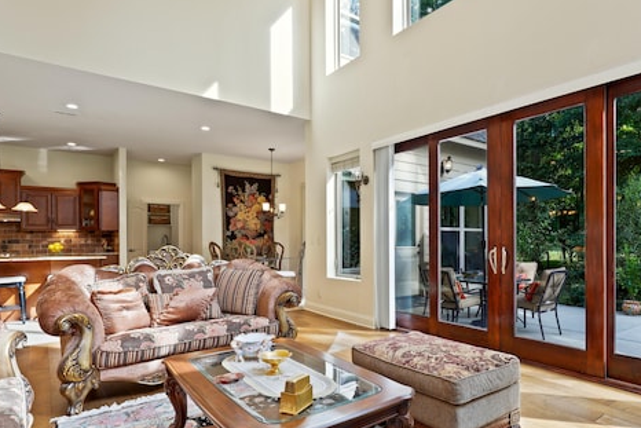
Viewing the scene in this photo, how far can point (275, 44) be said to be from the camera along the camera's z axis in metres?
6.26

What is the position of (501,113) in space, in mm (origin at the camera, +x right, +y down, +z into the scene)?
(1755, -967, 3825)

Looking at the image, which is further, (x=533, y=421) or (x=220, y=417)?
(x=533, y=421)

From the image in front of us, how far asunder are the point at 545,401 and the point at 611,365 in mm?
730

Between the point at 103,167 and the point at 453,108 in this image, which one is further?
the point at 103,167

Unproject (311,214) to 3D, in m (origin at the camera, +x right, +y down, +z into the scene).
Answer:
(-0.12, 0.01, 6.61)

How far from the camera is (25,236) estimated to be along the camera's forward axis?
8.59 meters

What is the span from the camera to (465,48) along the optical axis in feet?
13.7

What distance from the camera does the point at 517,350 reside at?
3.57 meters

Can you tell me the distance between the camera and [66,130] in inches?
287

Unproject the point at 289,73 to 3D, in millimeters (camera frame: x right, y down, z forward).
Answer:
(-432, -2104, 6394)

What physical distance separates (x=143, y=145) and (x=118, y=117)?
1.81 m

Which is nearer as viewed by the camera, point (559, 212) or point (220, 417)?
point (220, 417)

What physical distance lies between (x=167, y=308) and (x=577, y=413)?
3.20 m

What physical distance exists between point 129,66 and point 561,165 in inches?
189

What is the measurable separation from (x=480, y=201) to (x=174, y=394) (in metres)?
3.19

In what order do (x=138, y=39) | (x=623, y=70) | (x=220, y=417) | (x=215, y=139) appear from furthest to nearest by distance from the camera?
(x=215, y=139)
(x=138, y=39)
(x=623, y=70)
(x=220, y=417)

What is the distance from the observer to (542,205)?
11.4ft

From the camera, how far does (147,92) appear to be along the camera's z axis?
5.50m

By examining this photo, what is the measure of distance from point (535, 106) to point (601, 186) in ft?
3.15

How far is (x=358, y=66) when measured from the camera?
569cm

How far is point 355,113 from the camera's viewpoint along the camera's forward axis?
18.7 feet

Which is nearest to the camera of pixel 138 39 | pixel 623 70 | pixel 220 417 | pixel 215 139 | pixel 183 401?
pixel 220 417
